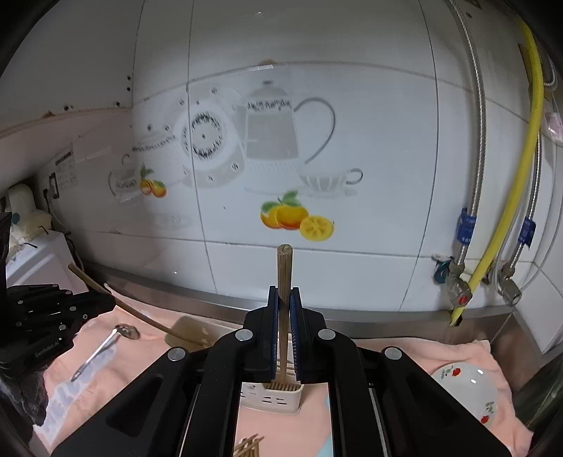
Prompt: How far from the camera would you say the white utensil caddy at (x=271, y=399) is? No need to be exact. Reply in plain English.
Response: From where the picture was taken, the white utensil caddy at (x=271, y=399) is about 24 centimetres away.

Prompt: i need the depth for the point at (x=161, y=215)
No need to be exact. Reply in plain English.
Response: The photo places the point at (x=161, y=215) at a depth of 34 centimetres.

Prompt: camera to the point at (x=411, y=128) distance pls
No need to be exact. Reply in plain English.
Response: The distance from the camera to the point at (x=411, y=128) is 20 centimetres.

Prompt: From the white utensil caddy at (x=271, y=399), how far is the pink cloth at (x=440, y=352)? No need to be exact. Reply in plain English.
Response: The pink cloth at (x=440, y=352) lies at a distance from the white utensil caddy at (x=271, y=399) of about 31 centimetres.

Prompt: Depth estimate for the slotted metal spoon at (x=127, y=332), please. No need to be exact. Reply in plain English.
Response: The z-distance from the camera to the slotted metal spoon at (x=127, y=332) is 38 centimetres.

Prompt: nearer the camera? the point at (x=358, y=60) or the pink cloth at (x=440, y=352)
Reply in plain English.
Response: Comparing the point at (x=358, y=60) and the pink cloth at (x=440, y=352), the smaller distance from the camera belongs to the point at (x=358, y=60).

